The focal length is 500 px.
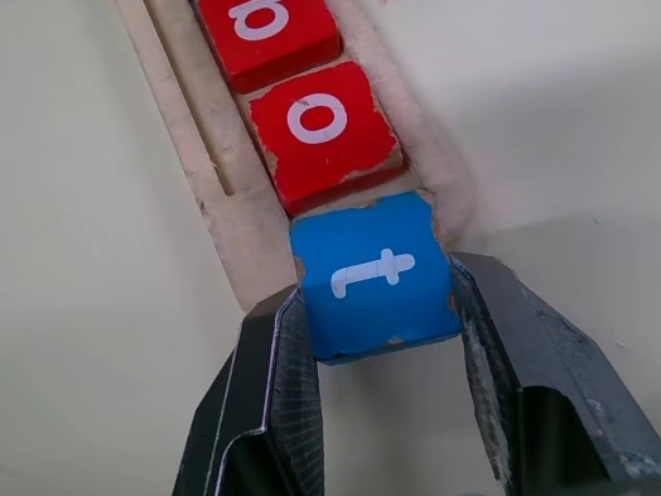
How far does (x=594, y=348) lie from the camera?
65 millimetres

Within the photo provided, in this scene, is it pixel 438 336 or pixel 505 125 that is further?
pixel 505 125

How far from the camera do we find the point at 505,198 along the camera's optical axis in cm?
12.1

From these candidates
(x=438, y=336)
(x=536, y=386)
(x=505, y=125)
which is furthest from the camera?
(x=505, y=125)

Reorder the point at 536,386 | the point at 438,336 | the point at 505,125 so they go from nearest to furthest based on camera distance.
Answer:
the point at 536,386, the point at 438,336, the point at 505,125

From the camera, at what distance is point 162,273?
117mm

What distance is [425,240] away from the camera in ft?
0.32

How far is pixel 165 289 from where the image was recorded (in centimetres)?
11.5

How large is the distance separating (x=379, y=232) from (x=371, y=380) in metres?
0.03

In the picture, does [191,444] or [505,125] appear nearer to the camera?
[191,444]

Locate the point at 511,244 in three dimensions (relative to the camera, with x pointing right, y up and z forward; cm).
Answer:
(4.3, 0.1, 11.8)

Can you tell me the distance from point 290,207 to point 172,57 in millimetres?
54

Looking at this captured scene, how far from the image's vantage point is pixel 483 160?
0.408 feet

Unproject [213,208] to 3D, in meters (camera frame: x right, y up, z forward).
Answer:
(-0.028, 0.009, 0.119)

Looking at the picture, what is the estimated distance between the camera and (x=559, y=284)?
115 millimetres

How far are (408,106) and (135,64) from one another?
0.07 m

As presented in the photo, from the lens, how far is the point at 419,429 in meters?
0.10

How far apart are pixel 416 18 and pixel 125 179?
0.09 metres

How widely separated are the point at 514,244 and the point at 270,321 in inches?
2.60

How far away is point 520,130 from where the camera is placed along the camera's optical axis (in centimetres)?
12.8

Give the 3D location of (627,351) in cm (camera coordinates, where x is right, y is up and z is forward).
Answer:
(6.6, -2.3, 10.9)

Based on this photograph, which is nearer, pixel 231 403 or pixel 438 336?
pixel 231 403

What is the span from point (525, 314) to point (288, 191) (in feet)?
0.20
